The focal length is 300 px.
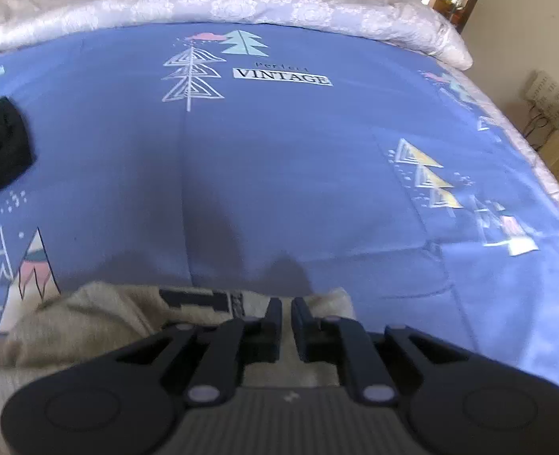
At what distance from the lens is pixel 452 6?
1.837 meters

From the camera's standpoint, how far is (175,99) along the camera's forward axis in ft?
1.115

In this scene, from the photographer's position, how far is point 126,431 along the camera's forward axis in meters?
0.042

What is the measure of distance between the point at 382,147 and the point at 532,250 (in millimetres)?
274

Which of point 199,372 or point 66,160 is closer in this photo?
point 199,372

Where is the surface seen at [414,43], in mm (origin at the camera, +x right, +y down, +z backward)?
(394, -554, -680)

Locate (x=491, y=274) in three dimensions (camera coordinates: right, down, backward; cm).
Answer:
(24.0, 5.3, -26.7)

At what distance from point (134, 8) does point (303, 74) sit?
45.4cm

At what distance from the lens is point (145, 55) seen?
408mm

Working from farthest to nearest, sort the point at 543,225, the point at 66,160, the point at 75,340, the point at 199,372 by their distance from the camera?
the point at 543,225 → the point at 66,160 → the point at 75,340 → the point at 199,372

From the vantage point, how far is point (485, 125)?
506 millimetres

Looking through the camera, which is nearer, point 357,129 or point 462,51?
point 357,129

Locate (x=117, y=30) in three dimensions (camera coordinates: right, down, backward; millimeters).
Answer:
(-366, -440, -472)

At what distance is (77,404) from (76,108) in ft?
1.318

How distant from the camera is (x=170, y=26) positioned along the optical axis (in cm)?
50.4

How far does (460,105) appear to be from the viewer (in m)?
0.531

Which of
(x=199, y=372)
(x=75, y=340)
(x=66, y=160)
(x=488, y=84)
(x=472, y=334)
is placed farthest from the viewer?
(x=488, y=84)

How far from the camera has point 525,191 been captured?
15.47 inches

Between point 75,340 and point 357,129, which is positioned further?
point 357,129

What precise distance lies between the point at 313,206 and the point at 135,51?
1.455 feet

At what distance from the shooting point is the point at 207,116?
0.326 metres

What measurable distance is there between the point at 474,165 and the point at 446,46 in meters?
0.589

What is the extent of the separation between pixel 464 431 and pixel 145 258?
0.738 feet
